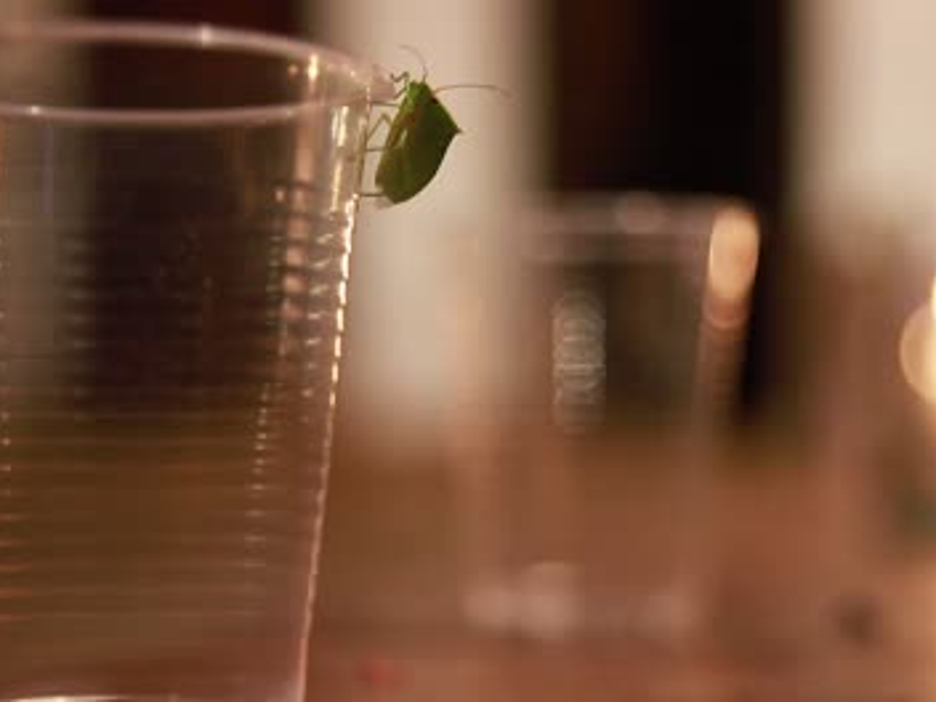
How far is the spot at pixel [9, 495] from the tall glass in background at [604, 416]?
9 inches
How far is the spot at pixel [184, 413] from the spot at pixel [929, 469]?
15 inches
What's the camera's distance to the spot at pixel [9, 495]?
21 inches
Say the depth of the tall glass in background at [604, 416].
29 inches
Estimate the camera's range to the spot at pixel [929, 469].
35 inches
Estimate the distance between the camera and the spot at pixel [253, 317].
21 inches
